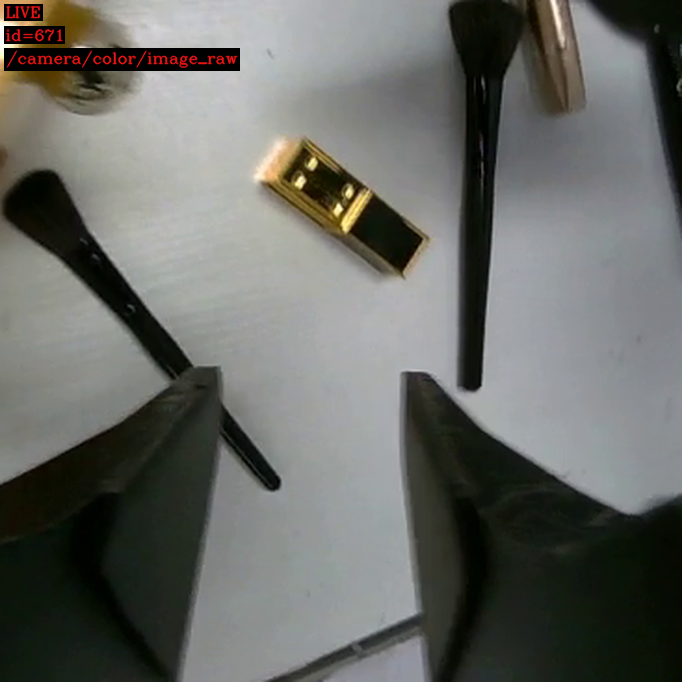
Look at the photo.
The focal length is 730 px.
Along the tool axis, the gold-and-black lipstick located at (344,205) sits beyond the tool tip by 15 centimetres.
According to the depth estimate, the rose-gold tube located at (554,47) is 35 centimetres from the camera.
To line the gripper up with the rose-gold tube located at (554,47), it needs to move 11 centimetres to the right.
